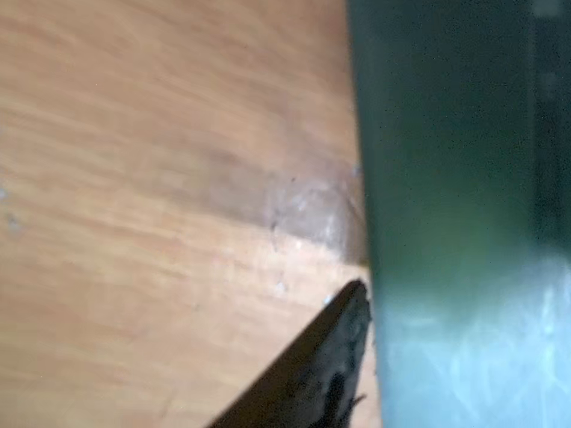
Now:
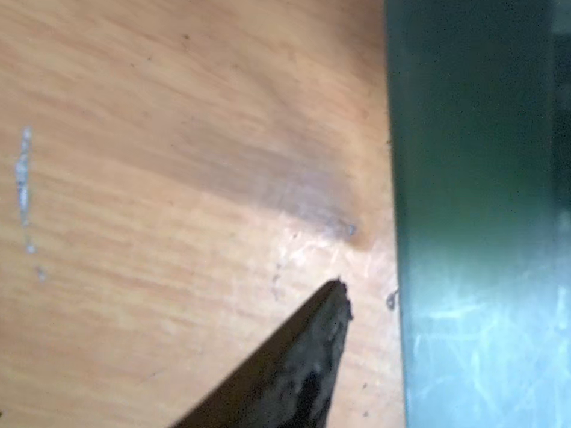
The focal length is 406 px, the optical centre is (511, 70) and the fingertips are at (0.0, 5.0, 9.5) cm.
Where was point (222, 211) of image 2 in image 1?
[212, 151]
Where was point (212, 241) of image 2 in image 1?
[202, 184]
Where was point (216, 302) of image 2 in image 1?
[209, 252]
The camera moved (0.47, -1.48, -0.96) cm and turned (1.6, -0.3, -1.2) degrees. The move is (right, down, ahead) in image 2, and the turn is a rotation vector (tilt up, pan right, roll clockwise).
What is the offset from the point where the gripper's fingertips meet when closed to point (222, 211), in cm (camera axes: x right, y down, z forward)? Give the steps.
Match in image 1: (212, 151)
Lens distortion: small, but non-square pixels can throw off triangulation
Depth by eye ≈ 10.2 cm
Right of the camera ≈ -7.3 cm
Down from the camera ≈ 3.3 cm
Offset = (right, down, depth) - fingertips = (-7.3, 3.3, 10.2) - (0.0, 5.0, 9.5) = (-7.3, -1.7, 0.7) cm
Would the fingertips close on that exact spot? no
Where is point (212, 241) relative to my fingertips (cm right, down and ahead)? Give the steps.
Match in image 1: (202, 184)
Lens distortion: small, but non-square pixels can throw off triangulation
Depth by eye ≈ 10.4 cm
Right of the camera ≈ -7.7 cm
Down from the camera ≈ 4.1 cm
Offset = (right, down, depth) - fingertips = (-7.7, 4.1, 10.4) - (0.0, 5.0, 9.5) = (-7.7, -0.9, 0.9) cm
Would the fingertips close on that exact spot? no
